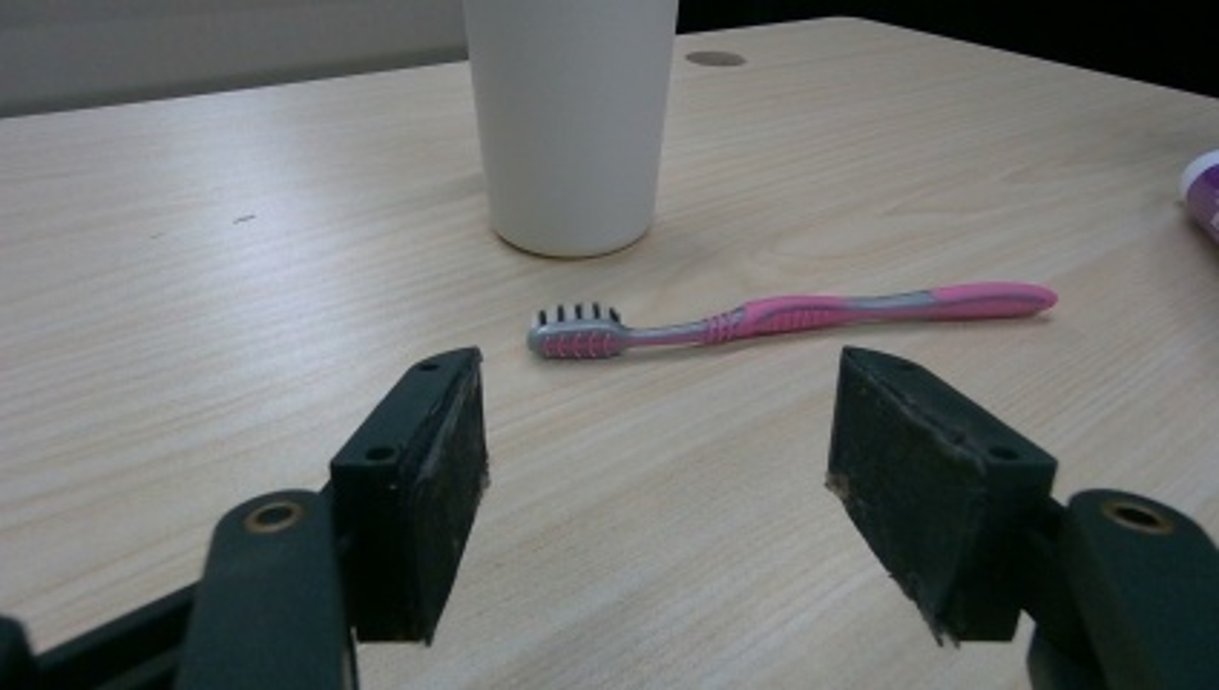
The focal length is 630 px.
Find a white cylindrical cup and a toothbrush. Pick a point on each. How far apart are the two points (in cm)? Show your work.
White cylindrical cup: at (570, 56), depth ~ 19.4 cm
Toothbrush: at (582, 334), depth ~ 19.4 cm
Gap in the image plane ~ 8.7 cm
Depth gap = 19.4 - 19.4 = 0.0 cm
Straight-line distance = sqrt(gap in the image plane**2 + depth gap**2) = sqrt(8.7**2 + 0.0**2) = 8.7 cm
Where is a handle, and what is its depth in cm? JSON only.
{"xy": [976, 300], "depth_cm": 21.5}
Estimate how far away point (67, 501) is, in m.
0.149
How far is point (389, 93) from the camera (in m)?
0.408
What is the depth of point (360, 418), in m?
0.174
